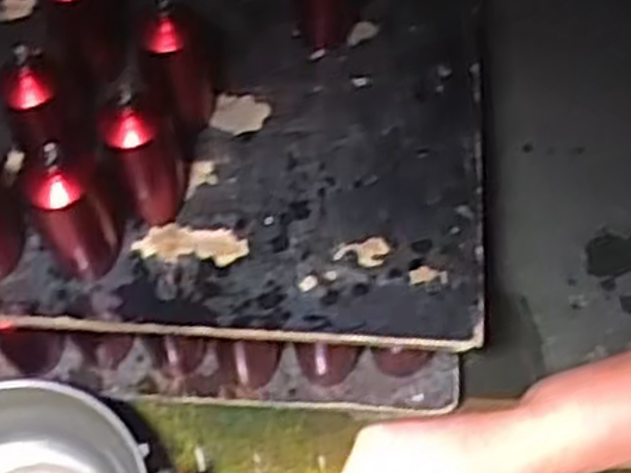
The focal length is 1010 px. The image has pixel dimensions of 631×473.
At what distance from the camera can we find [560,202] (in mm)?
1627

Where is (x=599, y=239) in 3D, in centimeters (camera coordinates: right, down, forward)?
(43.6, 0.6, 159.3)

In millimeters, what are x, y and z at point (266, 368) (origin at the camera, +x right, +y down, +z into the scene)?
(-67, 180, 1373)

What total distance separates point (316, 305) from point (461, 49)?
0.508m

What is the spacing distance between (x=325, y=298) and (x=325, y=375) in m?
0.210

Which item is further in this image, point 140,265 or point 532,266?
point 532,266

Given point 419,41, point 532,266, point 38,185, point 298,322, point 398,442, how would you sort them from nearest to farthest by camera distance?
point 398,442 → point 38,185 → point 298,322 → point 419,41 → point 532,266

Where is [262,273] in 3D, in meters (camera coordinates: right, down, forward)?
(-0.064, 0.044, 1.204)

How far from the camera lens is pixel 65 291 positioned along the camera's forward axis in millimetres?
1197

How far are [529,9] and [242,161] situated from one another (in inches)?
20.71

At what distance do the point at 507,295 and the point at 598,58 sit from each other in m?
0.388

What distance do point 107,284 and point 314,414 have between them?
37.1 cm

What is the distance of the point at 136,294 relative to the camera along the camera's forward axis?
1.196m

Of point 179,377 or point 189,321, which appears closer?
point 189,321

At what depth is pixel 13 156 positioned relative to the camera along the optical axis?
1.299 meters

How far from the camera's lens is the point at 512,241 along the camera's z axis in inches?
63.98

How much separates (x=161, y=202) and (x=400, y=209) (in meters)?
0.290

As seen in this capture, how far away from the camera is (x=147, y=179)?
3.809ft

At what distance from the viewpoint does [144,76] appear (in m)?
1.173

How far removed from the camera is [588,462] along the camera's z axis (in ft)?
1.547

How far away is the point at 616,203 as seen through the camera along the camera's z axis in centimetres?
161.0

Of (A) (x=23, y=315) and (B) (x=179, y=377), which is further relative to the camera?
(B) (x=179, y=377)

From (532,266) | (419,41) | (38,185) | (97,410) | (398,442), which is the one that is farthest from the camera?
(532,266)
